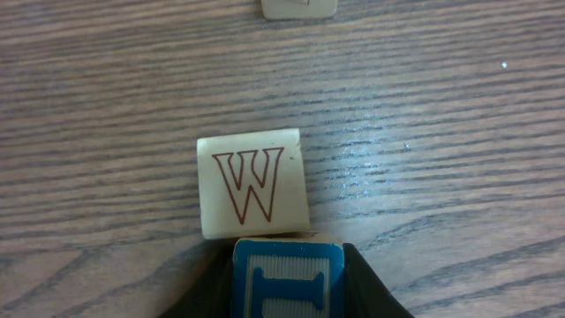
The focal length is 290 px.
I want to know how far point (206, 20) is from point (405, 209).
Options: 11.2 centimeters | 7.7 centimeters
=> 11.2 centimeters
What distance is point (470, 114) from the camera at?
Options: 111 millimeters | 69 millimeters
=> 111 millimeters
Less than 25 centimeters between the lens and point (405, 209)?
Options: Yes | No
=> Yes
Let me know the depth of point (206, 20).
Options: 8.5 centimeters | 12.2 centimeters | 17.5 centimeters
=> 12.2 centimeters
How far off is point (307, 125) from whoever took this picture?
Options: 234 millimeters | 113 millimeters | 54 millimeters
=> 113 millimeters
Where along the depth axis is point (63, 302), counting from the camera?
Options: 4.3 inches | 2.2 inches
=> 4.3 inches
